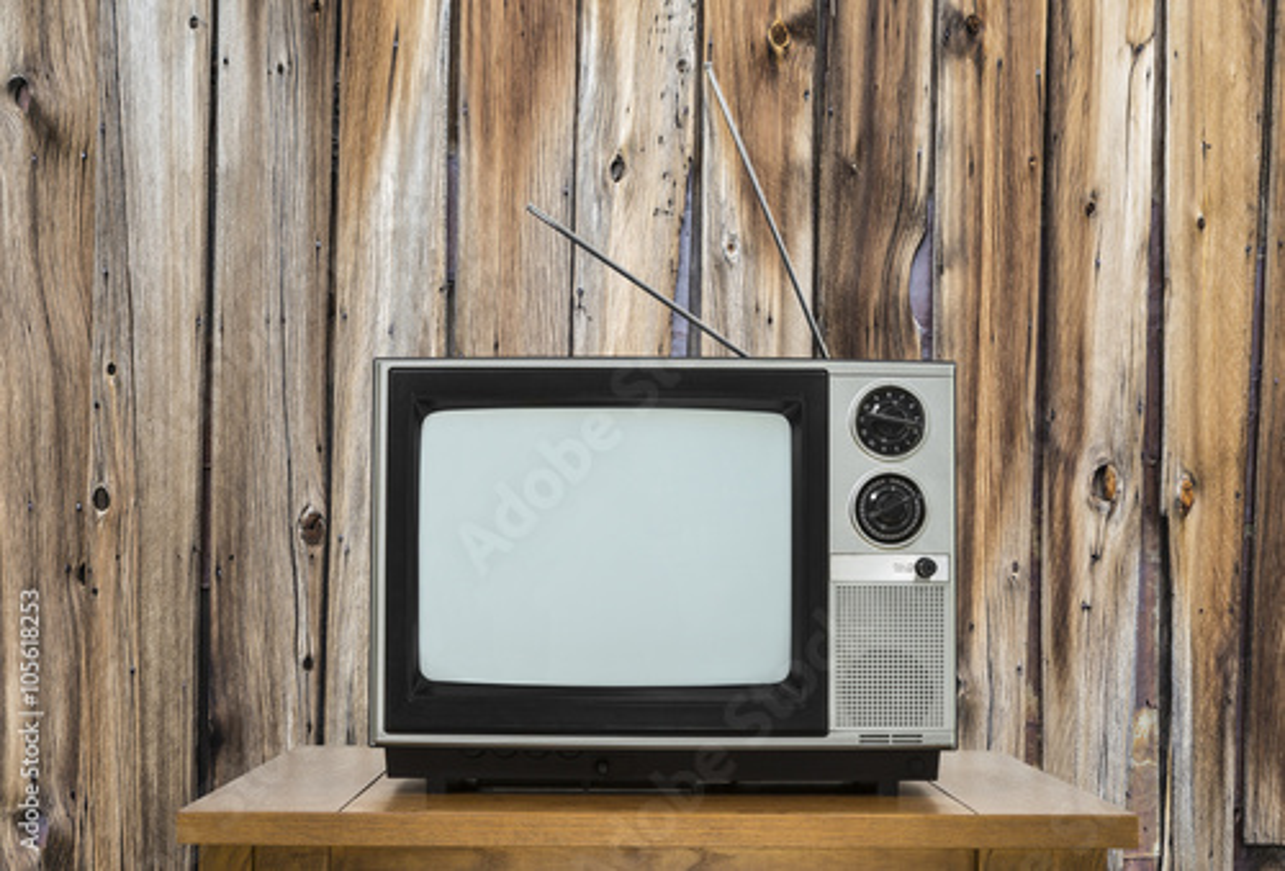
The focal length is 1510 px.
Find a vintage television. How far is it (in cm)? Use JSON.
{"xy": [664, 571], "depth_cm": 117.0}
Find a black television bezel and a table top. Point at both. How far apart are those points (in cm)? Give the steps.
Black television bezel: pixel (607, 702), depth ≈ 115.7 cm
Table top: pixel (641, 818), depth ≈ 112.0 cm
Difference in the image plane ≈ 8.3 cm
Depth difference = 115.7 - 112.0 = 3.7 cm
Total distance = √(difference in the image plane² + depth difference²) = √(8.3² + 3.7²) = 9.1 cm
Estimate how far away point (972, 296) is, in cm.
150.4
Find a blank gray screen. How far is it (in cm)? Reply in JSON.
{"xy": [605, 545], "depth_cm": 116.4}
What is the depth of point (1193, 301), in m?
1.504
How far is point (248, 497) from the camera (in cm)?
147.4
